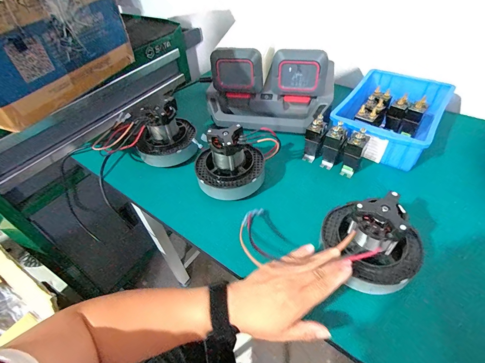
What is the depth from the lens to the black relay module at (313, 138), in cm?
52.9
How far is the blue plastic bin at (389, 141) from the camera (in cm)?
56.4
